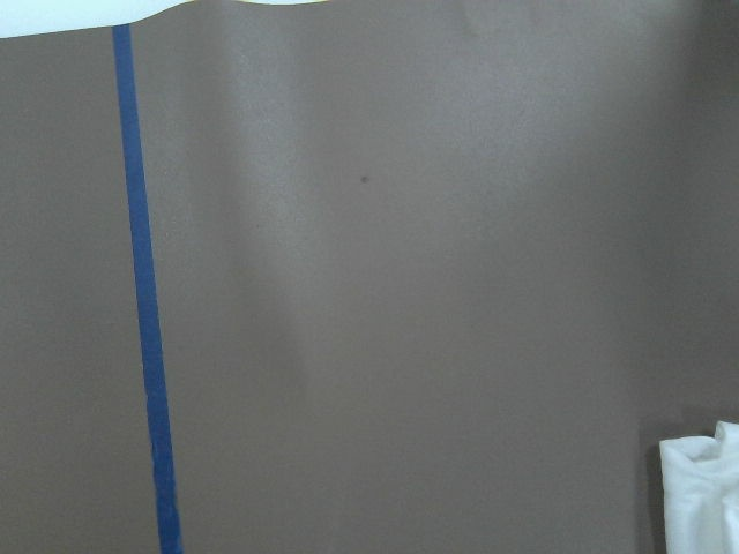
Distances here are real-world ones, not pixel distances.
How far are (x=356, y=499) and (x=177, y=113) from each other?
22.7 cm

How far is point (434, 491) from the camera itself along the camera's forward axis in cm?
26.4

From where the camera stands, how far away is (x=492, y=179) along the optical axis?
0.992 feet

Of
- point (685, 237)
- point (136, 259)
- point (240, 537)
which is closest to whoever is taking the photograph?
point (240, 537)

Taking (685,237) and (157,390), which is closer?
(157,390)

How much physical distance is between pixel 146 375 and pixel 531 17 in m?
0.30

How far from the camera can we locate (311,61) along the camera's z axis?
31.1 cm

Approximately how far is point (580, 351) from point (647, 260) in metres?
0.07

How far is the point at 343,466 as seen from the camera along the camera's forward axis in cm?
26.4

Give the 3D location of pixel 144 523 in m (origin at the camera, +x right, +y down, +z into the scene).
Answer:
(-0.106, 0.115, 0.253)

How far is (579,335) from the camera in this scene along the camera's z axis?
0.28 meters

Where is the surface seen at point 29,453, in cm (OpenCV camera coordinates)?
(-16.4, 8.3, 25.7)

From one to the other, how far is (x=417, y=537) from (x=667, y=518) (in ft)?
0.41

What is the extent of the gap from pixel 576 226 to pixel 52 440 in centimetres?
29.2

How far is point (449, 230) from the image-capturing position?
294 mm

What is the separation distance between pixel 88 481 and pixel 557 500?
0.23 meters

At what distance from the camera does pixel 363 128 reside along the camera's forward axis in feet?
1.00

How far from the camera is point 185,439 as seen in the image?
0.861 ft

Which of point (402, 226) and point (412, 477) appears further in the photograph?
point (402, 226)

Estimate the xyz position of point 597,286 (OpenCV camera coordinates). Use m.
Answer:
(0.123, 0.004, 0.291)

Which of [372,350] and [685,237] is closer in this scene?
[372,350]

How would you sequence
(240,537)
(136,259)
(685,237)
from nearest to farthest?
(240,537)
(136,259)
(685,237)

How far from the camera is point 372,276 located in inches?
11.25
